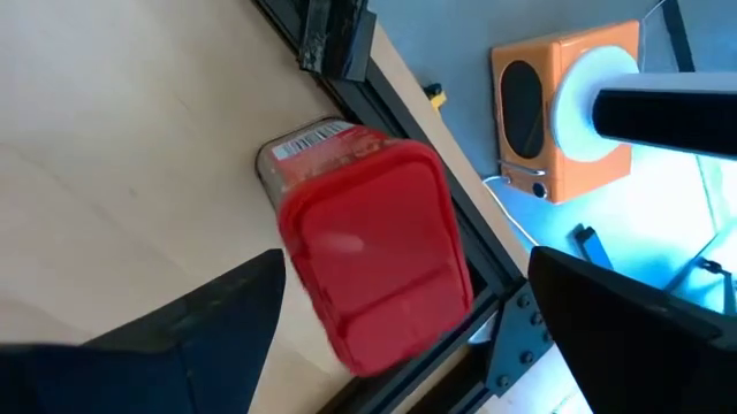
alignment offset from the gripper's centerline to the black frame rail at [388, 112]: left 0.1 cm / up 3.8 cm
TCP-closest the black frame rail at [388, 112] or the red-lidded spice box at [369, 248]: the red-lidded spice box
